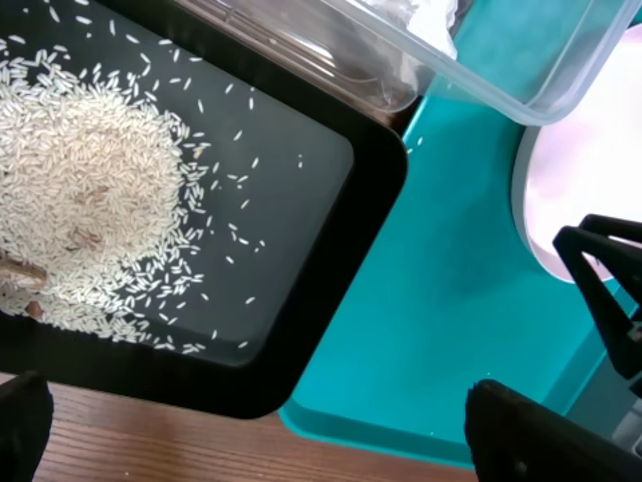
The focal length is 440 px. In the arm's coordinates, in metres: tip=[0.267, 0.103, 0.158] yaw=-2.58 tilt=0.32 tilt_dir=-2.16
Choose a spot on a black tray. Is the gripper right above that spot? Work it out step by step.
Black tray: pixel (234, 382)
Going straight down, the gripper lands at: (174, 209)
Offset right in the image ≈ 0.033 m
Offset up in the image ≈ -0.117 m
Image right, in the arm's axes = (cos(yaw), sin(yaw)) = (cos(-2.58), sin(-2.58)) = (-0.846, -0.533)
Image up, in the arm's axes = (-sin(yaw), cos(yaw)) = (0.533, -0.846)
Move = offset right · image right + offset up · image up = 0.033 · (-0.846, -0.533) + (-0.117) · (0.533, -0.846) = (-0.090, 0.081) m
Goal = tip + move = (0.267, 0.103) + (-0.090, 0.081) = (0.177, 0.184) m
Distance to move = √((-0.090)² + 0.081²) = 0.121 m
Lined up (within 0.02 m)? 0.121 ≥ 0.02, so no
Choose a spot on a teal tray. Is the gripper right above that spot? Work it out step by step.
Teal tray: pixel (456, 315)
Going straight down, the gripper lands at: (174, 209)
Offset right in the image ≈ 0.213 m
Offset up in the image ≈ -0.100 m
Image right, in the arm's axes = (cos(yaw), sin(yaw)) = (cos(-2.58), sin(-2.58)) = (-0.846, -0.533)
Image up, in the arm's axes = (-sin(yaw), cos(yaw)) = (0.533, -0.846)
Move = offset right · image right + offset up · image up = 0.213 · (-0.846, -0.533) + (-0.100) · (0.533, -0.846) = (-0.233, -0.029) m
Goal = tip + move = (0.267, 0.103) + (-0.233, -0.029) = (0.034, 0.074) m
Distance to move = √((-0.233)² + (-0.029)²) = 0.235 m
Lined up (within 0.02 m)? 0.235 ≥ 0.02, so no
